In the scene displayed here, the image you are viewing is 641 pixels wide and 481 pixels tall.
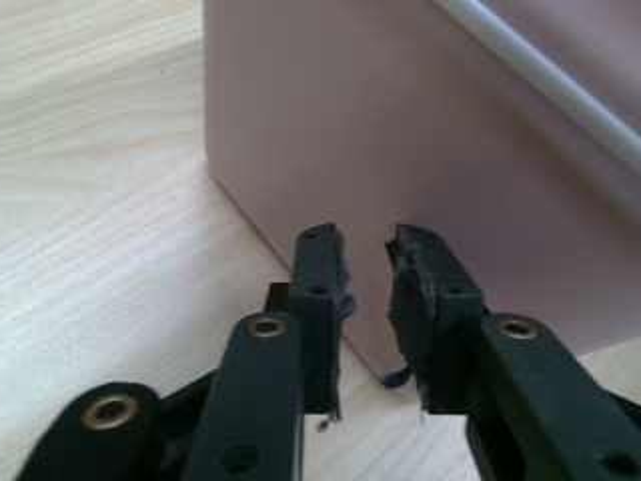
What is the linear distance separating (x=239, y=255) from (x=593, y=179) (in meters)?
0.137

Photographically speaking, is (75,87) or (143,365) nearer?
(143,365)

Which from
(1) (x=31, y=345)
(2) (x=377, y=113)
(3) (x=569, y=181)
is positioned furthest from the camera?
(1) (x=31, y=345)

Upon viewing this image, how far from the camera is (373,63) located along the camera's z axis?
85 mm

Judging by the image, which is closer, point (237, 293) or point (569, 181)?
point (569, 181)

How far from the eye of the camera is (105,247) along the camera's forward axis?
16.8 cm

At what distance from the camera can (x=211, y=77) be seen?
0.486 ft

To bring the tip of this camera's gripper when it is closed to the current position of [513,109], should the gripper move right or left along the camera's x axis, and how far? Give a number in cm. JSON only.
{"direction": "right", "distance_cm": 2.0}

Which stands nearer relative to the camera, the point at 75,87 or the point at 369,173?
the point at 369,173

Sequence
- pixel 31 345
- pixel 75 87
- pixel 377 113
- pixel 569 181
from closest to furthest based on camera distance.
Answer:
1. pixel 569 181
2. pixel 377 113
3. pixel 31 345
4. pixel 75 87

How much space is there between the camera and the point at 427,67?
0.077 m

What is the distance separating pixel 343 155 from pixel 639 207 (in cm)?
6.2

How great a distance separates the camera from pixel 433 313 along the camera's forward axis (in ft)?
0.254

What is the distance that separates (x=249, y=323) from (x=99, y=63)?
19.7 cm

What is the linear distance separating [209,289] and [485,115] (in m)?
0.126

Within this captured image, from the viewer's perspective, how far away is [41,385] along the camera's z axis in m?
0.141

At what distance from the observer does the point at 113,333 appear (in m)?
0.154

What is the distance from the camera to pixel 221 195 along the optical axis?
0.628 ft

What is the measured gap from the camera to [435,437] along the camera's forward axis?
0.531ft

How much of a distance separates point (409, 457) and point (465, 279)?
105mm

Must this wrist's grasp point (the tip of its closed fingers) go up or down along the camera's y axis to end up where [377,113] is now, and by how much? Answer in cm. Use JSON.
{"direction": "up", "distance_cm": 3.4}

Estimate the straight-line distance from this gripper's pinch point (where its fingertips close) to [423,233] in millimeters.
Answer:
23

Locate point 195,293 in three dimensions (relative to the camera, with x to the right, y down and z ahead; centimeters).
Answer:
(-4.8, 2.0, 16.8)

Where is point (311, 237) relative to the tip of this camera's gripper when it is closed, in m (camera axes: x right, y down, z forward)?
(-0.014, -0.008, -0.010)

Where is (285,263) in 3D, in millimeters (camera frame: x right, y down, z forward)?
(-15, 10, 182)

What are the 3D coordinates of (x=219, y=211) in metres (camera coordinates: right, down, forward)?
(-0.043, -0.012, 0.188)

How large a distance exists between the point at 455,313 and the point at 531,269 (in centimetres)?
1.9
